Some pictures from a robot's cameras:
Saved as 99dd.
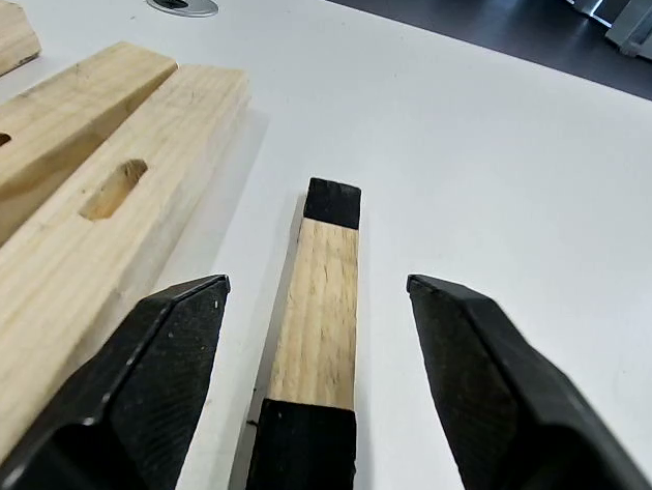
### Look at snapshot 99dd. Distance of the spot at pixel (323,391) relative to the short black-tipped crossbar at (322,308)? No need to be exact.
about 3 cm

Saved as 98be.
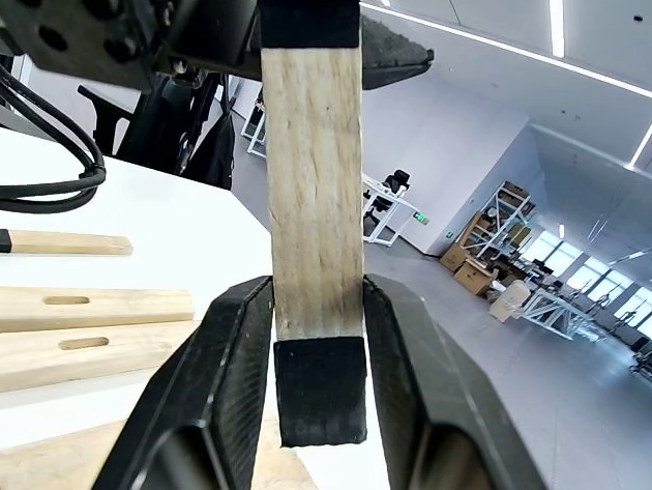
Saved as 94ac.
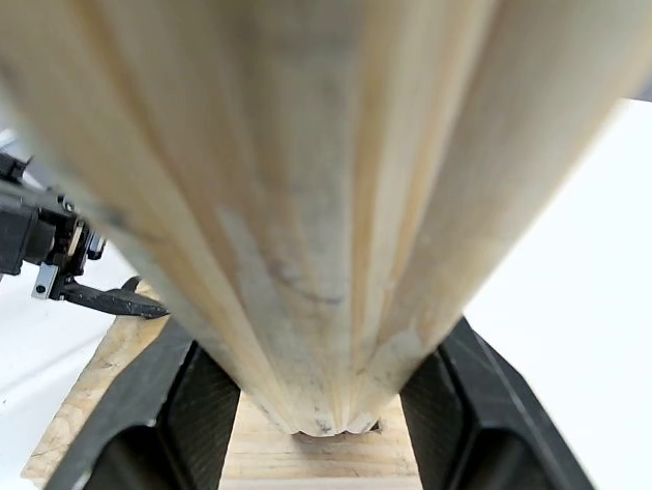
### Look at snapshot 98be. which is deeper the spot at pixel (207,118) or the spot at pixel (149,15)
the spot at pixel (207,118)

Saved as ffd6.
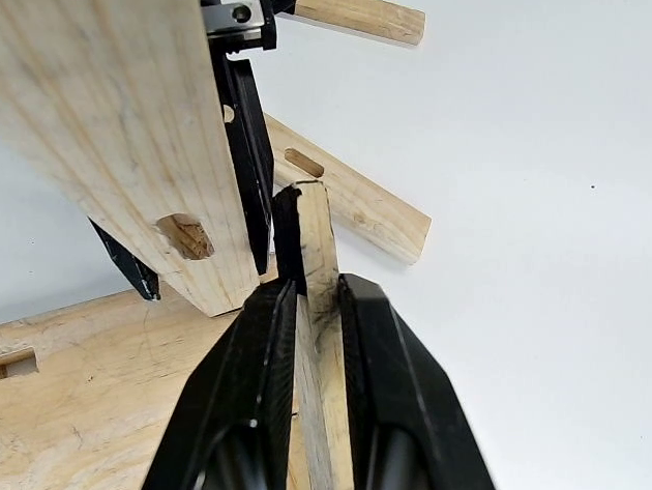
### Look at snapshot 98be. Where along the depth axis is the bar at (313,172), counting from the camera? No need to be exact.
about 10 cm

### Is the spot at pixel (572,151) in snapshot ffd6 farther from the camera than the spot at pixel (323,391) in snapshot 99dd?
yes

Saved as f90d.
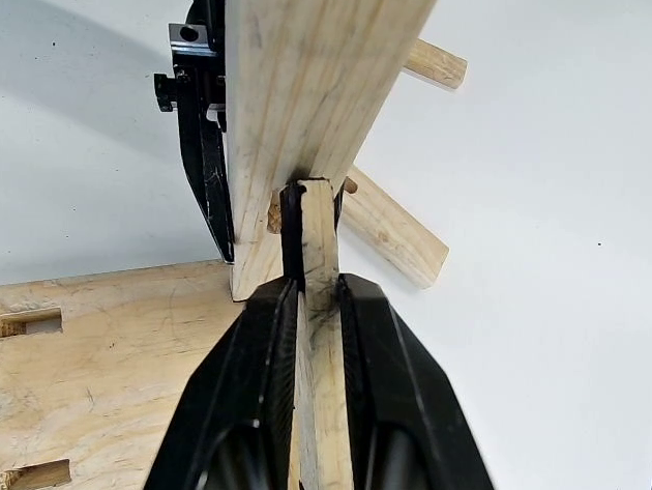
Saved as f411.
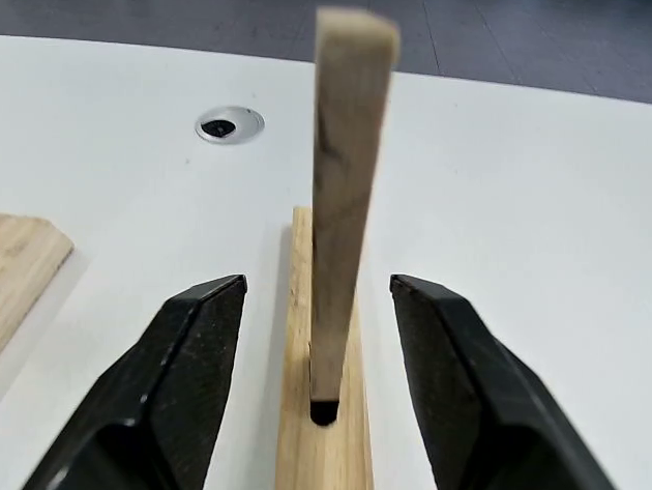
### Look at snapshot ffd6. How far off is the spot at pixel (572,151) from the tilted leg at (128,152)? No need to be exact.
about 37 cm

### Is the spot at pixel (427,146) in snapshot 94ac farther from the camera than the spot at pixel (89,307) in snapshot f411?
no

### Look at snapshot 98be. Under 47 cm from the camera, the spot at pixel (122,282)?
yes

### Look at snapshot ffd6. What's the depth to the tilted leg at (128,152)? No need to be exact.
about 6 cm

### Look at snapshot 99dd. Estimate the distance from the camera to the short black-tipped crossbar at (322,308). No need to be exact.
about 11 cm

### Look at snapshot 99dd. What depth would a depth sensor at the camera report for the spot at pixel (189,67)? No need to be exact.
about 17 cm

